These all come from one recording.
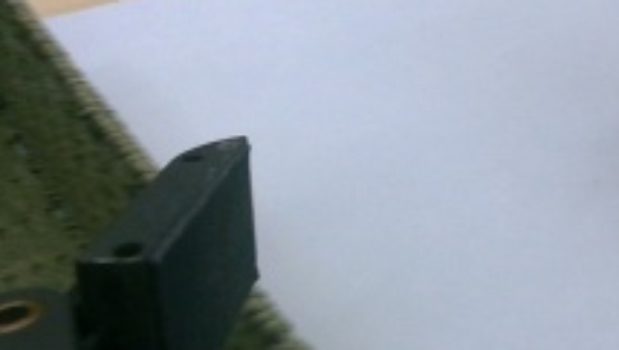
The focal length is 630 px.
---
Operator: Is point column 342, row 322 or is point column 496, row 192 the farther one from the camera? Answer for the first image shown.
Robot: point column 496, row 192
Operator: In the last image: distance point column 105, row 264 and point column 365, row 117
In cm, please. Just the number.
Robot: 33.0
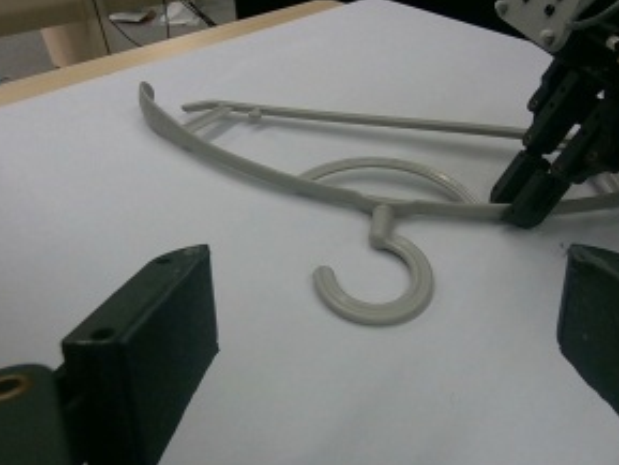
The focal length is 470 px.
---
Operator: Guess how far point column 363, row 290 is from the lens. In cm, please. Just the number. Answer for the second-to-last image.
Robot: 30.7
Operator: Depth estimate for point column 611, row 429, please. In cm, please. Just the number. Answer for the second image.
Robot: 19.0
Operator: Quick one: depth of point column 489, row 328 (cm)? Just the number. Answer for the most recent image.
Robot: 23.2
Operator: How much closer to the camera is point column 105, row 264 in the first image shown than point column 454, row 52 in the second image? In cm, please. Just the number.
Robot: 43.4
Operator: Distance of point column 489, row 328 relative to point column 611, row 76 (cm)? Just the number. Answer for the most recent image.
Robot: 13.8
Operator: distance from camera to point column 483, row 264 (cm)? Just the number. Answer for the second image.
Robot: 26.5
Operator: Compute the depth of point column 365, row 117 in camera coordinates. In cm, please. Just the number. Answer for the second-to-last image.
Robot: 39.3
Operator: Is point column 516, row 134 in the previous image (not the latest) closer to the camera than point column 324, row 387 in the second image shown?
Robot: No
